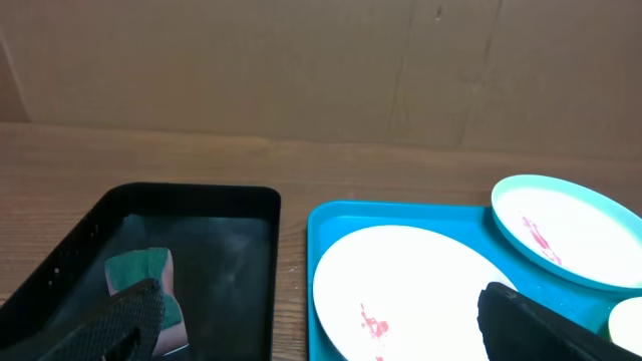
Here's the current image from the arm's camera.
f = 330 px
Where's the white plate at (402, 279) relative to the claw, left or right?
Right

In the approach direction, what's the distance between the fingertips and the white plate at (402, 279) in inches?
Approximately 7 inches

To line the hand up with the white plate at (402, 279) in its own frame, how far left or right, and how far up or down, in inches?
Right by 3 inches / down by 6 inches

